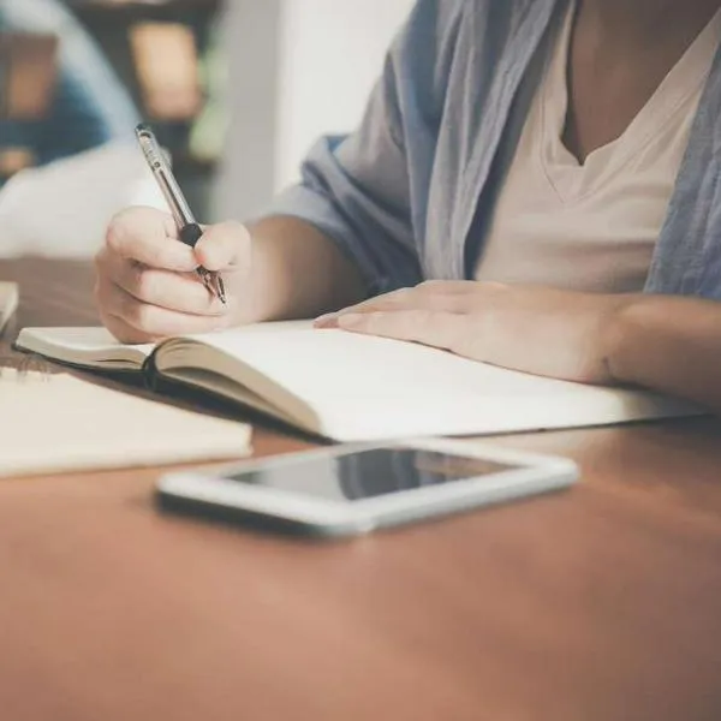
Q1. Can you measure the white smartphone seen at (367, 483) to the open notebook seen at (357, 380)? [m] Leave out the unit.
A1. 0.153

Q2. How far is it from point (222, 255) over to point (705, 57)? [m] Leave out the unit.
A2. 0.325

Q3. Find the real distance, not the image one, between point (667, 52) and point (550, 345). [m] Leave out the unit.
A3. 0.332

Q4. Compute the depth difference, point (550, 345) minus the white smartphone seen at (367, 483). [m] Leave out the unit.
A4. 0.230

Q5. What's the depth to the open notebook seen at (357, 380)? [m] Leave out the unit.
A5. 0.897

